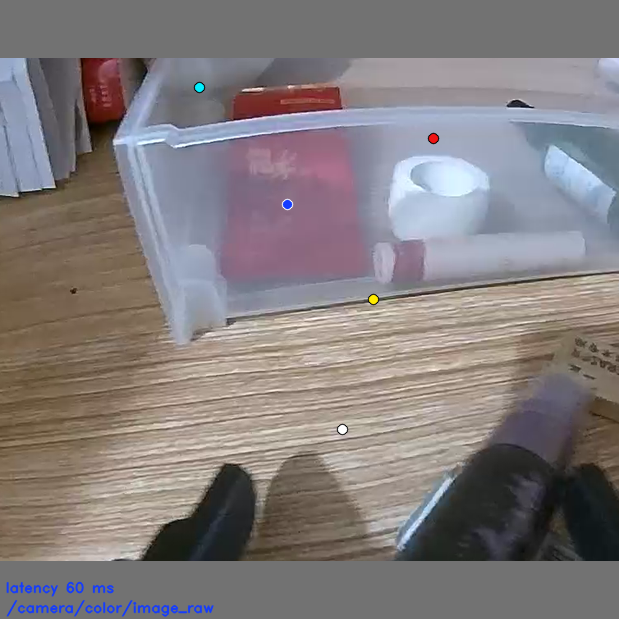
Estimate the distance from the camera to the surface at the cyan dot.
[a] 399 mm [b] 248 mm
[b] 248 mm
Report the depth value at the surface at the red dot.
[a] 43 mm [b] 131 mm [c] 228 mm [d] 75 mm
[b] 131 mm
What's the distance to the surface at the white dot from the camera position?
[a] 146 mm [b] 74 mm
[a] 146 mm
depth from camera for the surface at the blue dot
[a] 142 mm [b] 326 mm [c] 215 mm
[a] 142 mm
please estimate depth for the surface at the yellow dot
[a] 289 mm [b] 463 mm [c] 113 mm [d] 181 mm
[d] 181 mm
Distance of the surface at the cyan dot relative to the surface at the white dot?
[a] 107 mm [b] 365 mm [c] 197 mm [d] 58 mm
[c] 197 mm
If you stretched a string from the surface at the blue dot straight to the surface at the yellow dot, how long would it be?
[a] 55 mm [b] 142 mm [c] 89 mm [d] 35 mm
[a] 55 mm
